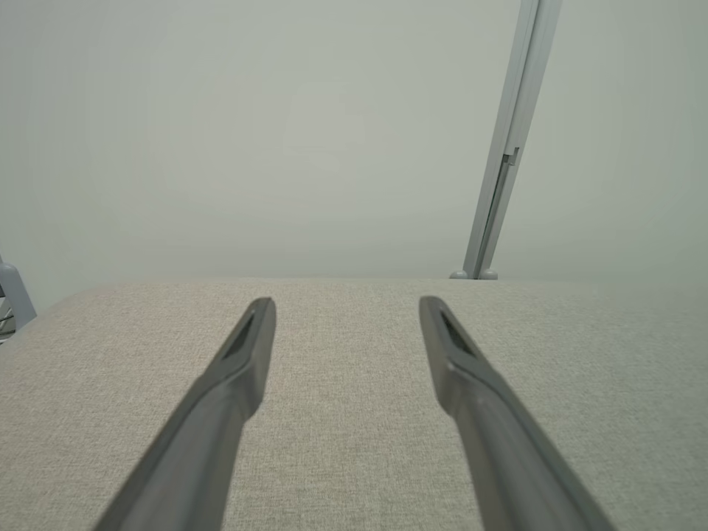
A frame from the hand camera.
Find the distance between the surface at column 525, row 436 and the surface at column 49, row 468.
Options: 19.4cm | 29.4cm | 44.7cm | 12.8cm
29.4cm
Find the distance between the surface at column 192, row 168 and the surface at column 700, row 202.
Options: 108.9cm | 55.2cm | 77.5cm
108.9cm
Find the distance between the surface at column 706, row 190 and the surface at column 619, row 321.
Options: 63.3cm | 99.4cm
63.3cm
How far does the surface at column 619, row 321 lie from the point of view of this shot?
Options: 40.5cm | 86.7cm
40.5cm
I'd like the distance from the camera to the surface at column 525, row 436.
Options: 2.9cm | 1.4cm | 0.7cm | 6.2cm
6.2cm
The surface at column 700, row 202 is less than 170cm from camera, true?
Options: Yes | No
Yes
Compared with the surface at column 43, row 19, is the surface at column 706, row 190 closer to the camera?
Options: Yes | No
No
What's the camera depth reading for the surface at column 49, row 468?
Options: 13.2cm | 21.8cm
21.8cm
